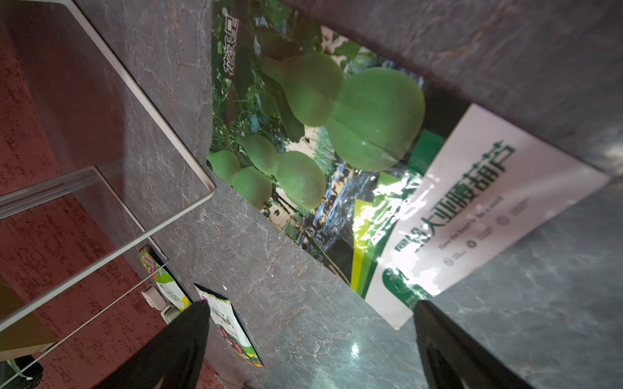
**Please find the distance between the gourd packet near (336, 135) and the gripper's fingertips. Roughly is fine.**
About 8 centimetres.

